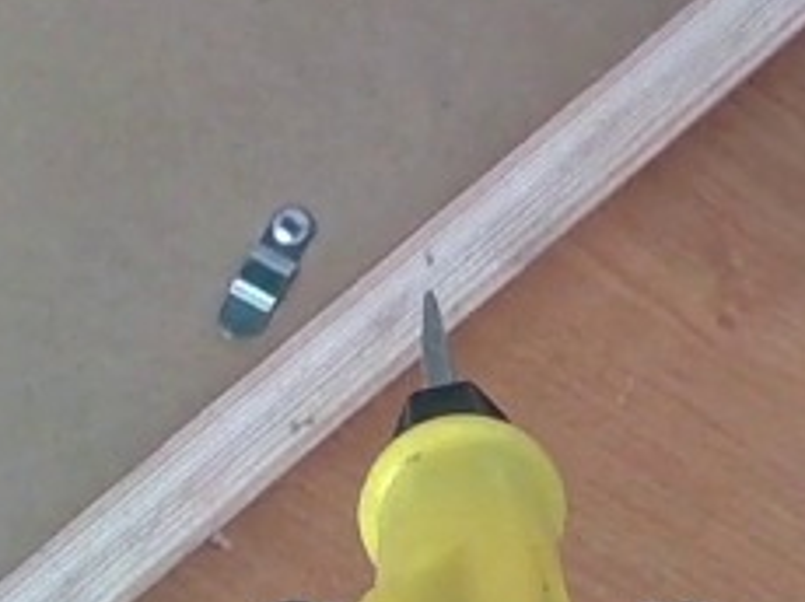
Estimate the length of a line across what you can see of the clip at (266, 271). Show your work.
Actual span ~ 2.5 cm
Opposite edges: (234, 338), (299, 206)
Apparent span = sqrt((299 - 234)**2 + (338 - 206)**2) = 147 px
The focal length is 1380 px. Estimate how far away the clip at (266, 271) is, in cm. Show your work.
Distance = focal length * actual span / apparent span = 1380 * 2.5 / 147 = 23.5 cm
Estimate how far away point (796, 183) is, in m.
0.24
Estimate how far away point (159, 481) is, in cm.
22.7
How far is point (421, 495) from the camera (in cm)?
11.6
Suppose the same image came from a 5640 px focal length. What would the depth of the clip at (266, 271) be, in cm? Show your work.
Distance = focal length * actual span / apparent span = 5640 * 2.5 / 147 = 95.9 cm
